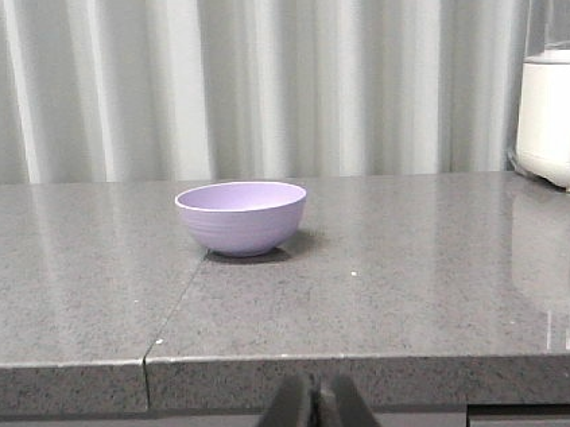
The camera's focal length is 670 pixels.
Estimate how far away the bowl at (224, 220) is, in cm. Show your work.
True span ≈ 11.7 cm
Opposite edges: (181, 220), (301, 220)
Span in the image = 301 - 181 = 120 px
Distance = focal length × true span / span in the image = 670 × 11.7 / 120 = 65.3 cm
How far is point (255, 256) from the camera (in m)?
0.67
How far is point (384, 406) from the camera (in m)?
0.47
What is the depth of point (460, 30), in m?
1.02
